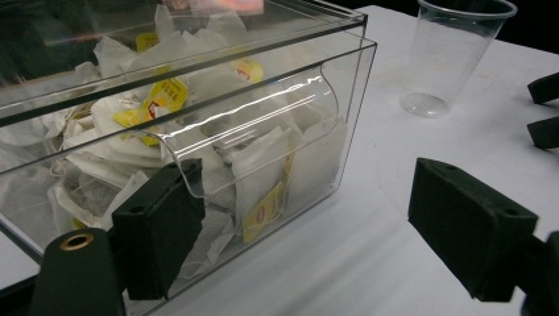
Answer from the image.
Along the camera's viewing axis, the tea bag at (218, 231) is 139 mm out.
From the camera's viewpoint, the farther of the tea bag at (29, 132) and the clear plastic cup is the clear plastic cup.
